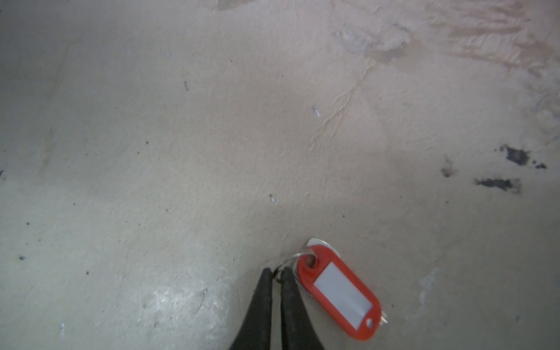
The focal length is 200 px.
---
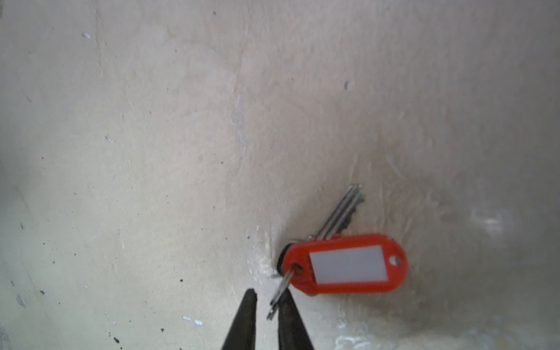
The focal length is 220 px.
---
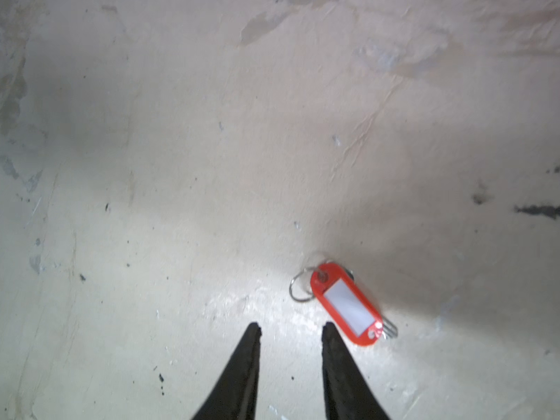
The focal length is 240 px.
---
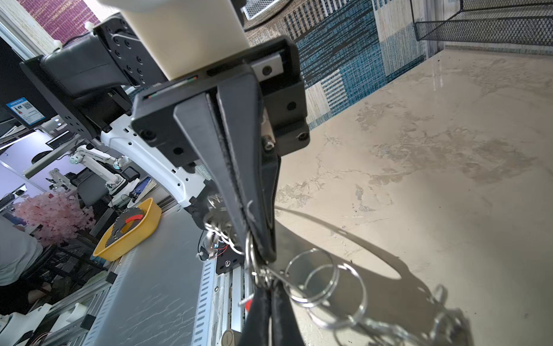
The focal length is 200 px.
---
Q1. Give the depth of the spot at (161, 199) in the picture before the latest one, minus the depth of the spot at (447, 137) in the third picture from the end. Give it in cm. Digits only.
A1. 10.2

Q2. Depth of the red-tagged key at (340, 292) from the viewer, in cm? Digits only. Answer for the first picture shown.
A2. 9.5

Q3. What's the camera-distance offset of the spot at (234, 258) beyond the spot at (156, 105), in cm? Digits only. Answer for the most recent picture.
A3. 34.3

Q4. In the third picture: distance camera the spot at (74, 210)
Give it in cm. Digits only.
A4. 21.4

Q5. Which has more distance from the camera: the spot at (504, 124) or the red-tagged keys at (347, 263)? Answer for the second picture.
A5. red-tagged keys at (347, 263)

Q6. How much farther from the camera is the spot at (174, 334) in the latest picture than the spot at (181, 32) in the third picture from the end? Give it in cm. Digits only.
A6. 29.3

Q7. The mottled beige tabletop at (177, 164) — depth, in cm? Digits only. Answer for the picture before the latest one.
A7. 17.5

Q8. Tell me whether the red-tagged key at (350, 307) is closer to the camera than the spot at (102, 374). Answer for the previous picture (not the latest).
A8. yes

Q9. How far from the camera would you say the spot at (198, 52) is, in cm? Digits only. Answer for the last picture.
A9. 10.6

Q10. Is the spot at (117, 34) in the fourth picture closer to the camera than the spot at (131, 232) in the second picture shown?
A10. no

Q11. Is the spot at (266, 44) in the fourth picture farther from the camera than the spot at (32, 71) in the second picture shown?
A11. no

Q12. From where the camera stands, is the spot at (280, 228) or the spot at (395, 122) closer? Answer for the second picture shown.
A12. spot at (395, 122)

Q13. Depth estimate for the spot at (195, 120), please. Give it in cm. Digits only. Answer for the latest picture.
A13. 9.7

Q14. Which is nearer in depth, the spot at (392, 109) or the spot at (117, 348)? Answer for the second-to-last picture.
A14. spot at (392, 109)

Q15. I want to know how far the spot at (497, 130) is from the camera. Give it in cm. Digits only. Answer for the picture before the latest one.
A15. 11.0

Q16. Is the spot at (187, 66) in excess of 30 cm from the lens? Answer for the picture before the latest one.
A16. no

